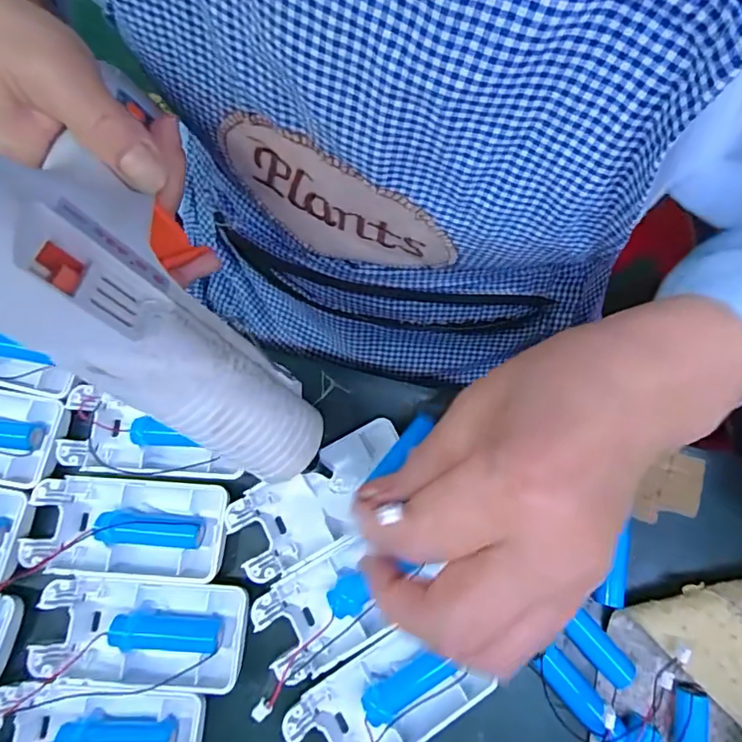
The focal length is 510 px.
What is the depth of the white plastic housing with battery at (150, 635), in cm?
23.8
